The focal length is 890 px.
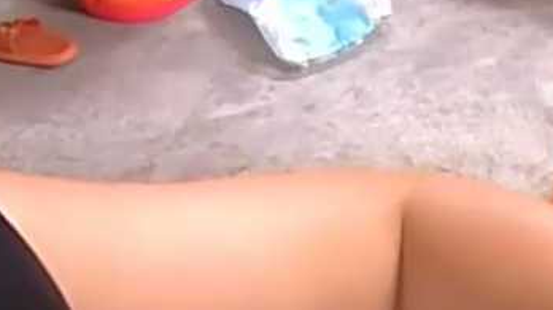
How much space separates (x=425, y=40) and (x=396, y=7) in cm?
11.0

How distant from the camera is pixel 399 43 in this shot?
63.74 inches

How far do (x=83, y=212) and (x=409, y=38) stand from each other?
4.547 ft

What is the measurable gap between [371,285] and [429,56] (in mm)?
1313

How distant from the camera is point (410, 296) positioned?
331mm

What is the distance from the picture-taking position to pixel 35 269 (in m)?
0.269

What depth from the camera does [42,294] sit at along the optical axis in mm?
271

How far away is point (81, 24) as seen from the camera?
1.719m

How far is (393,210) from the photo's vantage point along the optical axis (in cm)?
34.7

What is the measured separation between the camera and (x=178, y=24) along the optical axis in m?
1.686

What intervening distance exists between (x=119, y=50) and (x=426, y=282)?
144.1 centimetres

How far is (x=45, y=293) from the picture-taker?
0.889 ft

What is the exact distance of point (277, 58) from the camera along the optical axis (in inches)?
63.21

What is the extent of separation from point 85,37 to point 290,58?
1.318 feet

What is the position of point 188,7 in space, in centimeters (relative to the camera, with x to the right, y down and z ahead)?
(-16.6, -28.1, 169.8)

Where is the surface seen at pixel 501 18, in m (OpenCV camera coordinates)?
(0.432, -0.262, 1.661)

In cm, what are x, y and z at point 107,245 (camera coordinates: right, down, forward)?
(-5.2, 2.8, 28.9)
